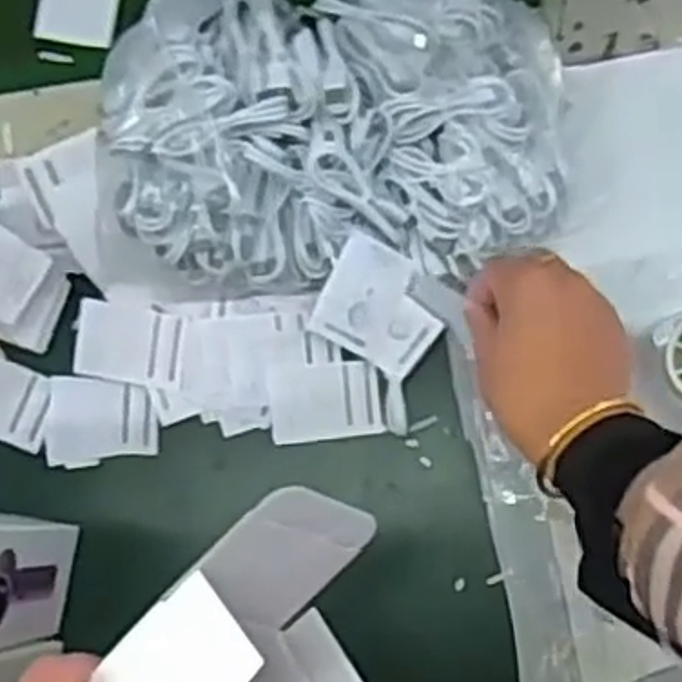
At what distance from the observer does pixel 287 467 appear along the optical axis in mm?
670

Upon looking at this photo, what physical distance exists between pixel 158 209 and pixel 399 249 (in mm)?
139

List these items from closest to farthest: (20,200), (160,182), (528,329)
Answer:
(528,329) → (160,182) → (20,200)

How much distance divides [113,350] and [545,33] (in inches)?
12.87

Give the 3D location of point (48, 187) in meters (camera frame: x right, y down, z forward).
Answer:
(-0.175, -0.089, 0.706)

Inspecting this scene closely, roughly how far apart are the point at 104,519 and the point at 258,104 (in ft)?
0.882

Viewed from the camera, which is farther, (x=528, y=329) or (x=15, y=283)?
(x=15, y=283)

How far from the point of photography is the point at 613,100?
67.7 centimetres

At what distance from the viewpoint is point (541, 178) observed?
2.099ft

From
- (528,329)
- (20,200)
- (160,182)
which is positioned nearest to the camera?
(528,329)

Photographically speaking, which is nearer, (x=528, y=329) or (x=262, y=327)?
(x=528, y=329)

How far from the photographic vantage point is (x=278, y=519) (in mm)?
439

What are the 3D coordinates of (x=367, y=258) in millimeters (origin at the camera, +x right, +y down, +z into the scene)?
(18, -47, 653)

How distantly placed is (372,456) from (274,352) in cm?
8.7

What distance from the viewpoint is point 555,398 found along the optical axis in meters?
0.523

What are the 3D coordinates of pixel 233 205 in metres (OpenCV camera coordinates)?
(-0.057, -0.072, 0.624)

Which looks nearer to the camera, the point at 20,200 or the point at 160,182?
the point at 160,182

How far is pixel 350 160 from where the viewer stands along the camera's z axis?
65.3 cm

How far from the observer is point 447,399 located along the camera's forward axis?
664 mm

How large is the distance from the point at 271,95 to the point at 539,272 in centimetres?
20.9

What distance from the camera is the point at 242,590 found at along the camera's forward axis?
0.454 m

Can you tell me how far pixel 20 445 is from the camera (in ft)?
2.258

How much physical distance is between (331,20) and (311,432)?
0.811ft
